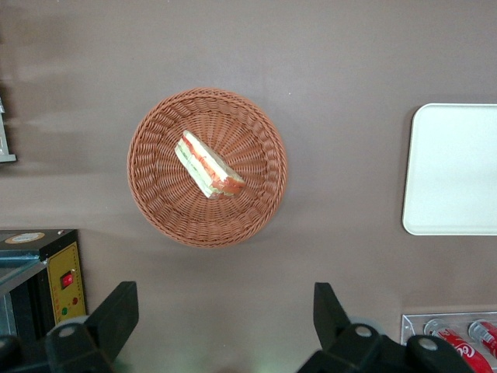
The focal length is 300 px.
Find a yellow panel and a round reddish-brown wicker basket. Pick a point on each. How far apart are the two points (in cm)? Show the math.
Yellow panel: pixel (61, 277), depth: about 56.5 cm
Round reddish-brown wicker basket: pixel (155, 202), depth: about 58.8 cm
Offset in the image plane: about 22.1 cm
Depth offset = 58.8 - 56.5 = 2.3 cm
Distance = sqrt(offset in the image plane^2 + depth offset^2) = sqrt(22.1^2 + 2.3^2) = 22.2 cm
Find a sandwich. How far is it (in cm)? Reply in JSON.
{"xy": [208, 165], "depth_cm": 50.0}
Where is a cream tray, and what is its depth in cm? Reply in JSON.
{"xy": [454, 168], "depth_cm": 60.5}
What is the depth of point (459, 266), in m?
0.648
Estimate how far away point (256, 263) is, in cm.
64.4
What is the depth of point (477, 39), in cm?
56.6
